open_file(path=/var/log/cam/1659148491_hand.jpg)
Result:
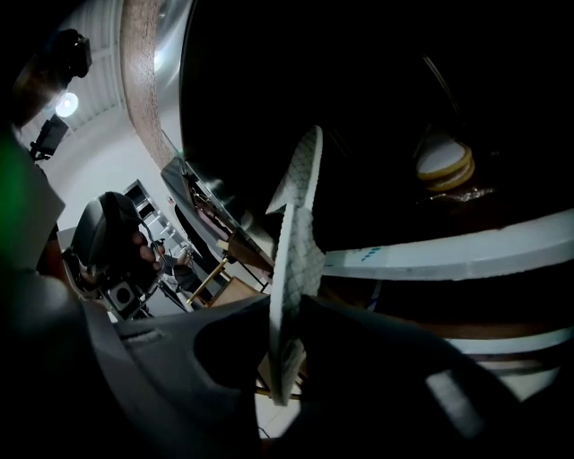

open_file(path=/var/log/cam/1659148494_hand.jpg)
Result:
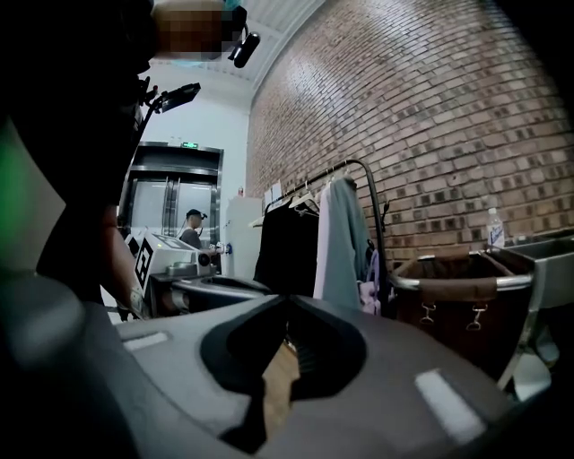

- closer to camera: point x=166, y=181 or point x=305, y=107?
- Point x=305, y=107.
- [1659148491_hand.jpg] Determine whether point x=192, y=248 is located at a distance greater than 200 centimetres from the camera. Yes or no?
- Yes.
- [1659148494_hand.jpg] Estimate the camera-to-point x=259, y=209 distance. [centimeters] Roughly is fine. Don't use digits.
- One hundred ninety-five centimetres.
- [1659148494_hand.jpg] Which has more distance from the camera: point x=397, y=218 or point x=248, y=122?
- Point x=248, y=122.
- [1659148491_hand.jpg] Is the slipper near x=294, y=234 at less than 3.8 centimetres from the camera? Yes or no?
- No.
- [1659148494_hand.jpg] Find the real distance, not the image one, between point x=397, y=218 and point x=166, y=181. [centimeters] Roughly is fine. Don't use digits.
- Three hundred thirty-seven centimetres.
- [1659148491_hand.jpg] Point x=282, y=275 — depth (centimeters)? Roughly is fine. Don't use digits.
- Eight centimetres.
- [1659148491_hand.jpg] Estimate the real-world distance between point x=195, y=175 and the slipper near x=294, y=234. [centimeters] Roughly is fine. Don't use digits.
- Eighteen centimetres.
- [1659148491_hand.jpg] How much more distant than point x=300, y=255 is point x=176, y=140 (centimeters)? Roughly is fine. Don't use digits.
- Three centimetres.
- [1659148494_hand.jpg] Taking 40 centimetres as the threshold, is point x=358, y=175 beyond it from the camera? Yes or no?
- Yes.
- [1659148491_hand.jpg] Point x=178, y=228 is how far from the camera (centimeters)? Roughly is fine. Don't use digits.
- Two hundred thirty-six centimetres.
